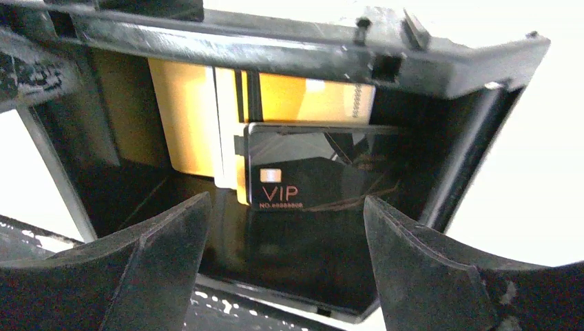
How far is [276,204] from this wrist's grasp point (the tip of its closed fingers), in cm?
2.7

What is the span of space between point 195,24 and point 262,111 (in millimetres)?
75

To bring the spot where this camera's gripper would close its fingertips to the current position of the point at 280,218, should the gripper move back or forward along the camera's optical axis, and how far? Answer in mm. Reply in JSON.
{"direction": "forward", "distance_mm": 27}

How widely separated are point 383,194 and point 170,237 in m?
0.12

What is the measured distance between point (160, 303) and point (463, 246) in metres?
0.10

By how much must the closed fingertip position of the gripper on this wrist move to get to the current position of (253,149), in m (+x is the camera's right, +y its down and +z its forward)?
(-0.018, -0.026, 0.010)

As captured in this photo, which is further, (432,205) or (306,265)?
(306,265)

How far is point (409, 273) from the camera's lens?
0.291 ft

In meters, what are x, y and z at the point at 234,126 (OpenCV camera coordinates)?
(-0.034, -0.020, 0.161)

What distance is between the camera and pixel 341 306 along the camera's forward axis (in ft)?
0.45

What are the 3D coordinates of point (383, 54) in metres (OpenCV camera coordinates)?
(0.022, -0.028, 0.076)

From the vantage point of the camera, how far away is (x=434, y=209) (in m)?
0.13

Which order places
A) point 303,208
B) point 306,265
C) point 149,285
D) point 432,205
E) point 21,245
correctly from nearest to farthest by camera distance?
1. point 149,285
2. point 432,205
3. point 306,265
4. point 303,208
5. point 21,245

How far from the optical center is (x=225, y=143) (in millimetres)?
174

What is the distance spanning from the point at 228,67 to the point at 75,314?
0.07m

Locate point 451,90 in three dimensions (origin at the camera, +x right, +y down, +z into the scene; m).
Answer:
(0.040, -0.019, 0.077)

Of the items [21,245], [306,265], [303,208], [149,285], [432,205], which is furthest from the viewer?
[21,245]

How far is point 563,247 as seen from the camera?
17.7cm

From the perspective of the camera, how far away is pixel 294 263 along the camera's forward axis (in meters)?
0.16

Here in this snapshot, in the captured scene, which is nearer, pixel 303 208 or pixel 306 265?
pixel 306 265

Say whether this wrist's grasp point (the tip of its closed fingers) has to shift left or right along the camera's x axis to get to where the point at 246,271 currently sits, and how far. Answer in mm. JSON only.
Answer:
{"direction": "left", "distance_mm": 20}

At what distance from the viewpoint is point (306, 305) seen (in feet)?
0.46

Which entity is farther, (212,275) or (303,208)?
(303,208)

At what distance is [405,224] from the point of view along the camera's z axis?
0.337ft

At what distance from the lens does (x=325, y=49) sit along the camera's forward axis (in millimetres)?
78

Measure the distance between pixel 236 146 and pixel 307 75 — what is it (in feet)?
0.28
